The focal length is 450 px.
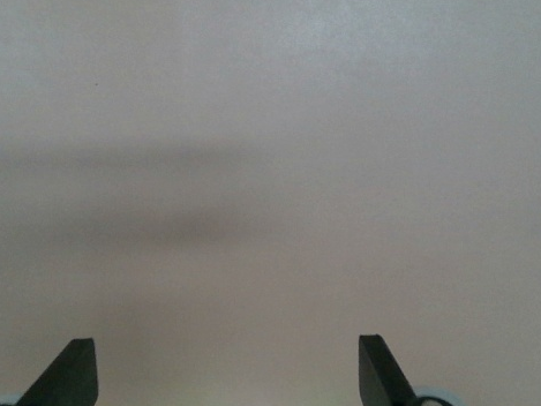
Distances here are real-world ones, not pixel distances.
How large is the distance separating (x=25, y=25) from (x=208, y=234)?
1.143 ft

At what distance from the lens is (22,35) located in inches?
20.86

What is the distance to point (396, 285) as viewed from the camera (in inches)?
24.97

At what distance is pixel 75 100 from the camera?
55.4cm

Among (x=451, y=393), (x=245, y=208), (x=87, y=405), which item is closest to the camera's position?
(x=87, y=405)

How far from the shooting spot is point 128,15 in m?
0.527

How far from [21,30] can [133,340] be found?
44.2 cm

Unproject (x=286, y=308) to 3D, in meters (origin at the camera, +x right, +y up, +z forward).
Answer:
(0.022, -0.148, 0.640)

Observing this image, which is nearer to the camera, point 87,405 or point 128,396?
point 87,405

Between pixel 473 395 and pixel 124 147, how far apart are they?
0.620 metres

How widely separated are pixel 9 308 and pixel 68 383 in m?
0.599

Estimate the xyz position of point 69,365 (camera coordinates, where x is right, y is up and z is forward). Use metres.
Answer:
(-0.060, -0.048, 0.133)

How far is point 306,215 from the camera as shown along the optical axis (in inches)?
23.73

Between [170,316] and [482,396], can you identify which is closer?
[170,316]

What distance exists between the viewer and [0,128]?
0.560 m

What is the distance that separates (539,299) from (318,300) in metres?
0.312

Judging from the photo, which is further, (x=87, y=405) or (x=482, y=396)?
(x=482, y=396)

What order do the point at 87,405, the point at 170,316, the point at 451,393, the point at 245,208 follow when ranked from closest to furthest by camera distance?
the point at 87,405 → the point at 245,208 → the point at 170,316 → the point at 451,393

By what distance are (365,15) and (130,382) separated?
23.80 inches

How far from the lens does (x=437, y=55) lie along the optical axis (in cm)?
54.9

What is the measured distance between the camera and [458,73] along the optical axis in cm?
55.6

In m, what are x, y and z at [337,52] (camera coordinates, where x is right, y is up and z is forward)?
(0.083, 0.187, 0.545)

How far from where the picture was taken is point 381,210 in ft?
1.981
